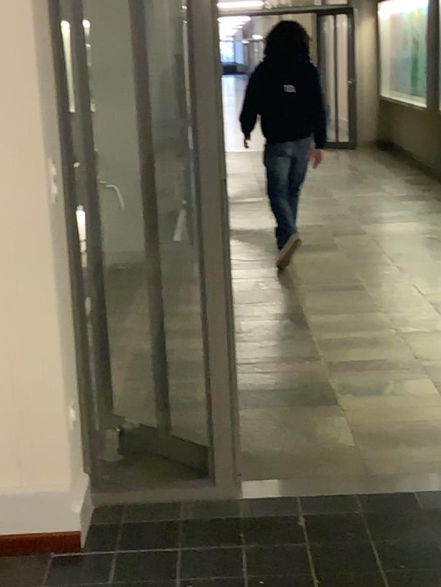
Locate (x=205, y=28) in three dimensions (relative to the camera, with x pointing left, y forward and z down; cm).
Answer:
(5, 331, -84)

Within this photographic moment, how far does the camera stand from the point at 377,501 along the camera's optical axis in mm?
3567

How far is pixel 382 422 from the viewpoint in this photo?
14.1 feet

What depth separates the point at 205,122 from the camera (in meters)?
3.36

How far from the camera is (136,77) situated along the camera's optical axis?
3343mm

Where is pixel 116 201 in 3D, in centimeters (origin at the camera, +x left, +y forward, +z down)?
(34, 346, -31)

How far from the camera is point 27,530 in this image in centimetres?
335

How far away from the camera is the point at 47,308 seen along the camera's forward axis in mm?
3238

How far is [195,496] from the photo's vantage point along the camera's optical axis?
3.65 m

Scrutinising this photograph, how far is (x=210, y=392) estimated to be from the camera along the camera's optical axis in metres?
3.60

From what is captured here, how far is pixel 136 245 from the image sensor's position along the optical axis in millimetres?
3508

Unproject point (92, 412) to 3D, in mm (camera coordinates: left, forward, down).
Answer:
(448, 3641, 415)
